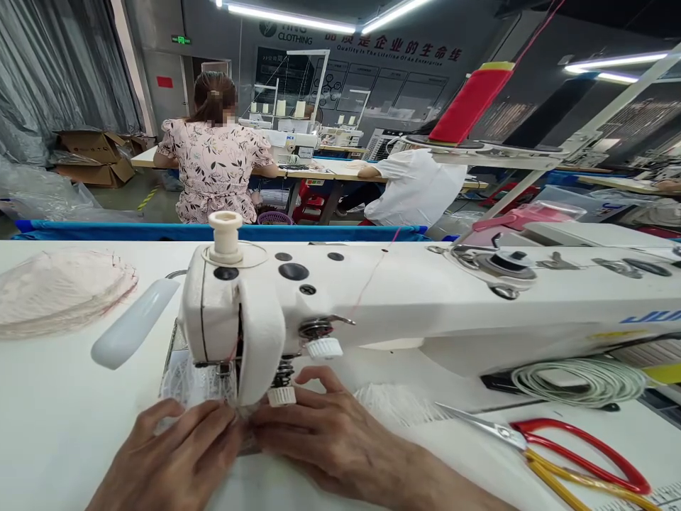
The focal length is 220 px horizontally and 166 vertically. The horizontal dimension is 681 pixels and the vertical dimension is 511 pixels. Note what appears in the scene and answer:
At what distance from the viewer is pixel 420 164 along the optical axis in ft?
4.007

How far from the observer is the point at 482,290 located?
0.557 ft

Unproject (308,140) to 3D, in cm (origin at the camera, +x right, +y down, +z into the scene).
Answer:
(-17.1, -85.3, 123.1)

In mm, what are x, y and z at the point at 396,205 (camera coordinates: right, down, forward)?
(287, -365, 1382)

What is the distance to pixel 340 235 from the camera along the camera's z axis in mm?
696

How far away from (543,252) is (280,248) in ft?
0.723

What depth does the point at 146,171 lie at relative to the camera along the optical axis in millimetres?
2243

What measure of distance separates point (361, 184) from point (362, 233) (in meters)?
1.082

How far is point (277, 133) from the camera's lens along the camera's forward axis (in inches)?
44.65

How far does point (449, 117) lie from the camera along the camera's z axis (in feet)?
1.218

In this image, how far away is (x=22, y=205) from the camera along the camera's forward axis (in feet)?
1.911

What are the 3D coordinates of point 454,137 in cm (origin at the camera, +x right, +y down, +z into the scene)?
(15.9, -23.6, 40.2)

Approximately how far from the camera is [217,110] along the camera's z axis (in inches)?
25.99

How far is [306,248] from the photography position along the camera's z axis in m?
0.150
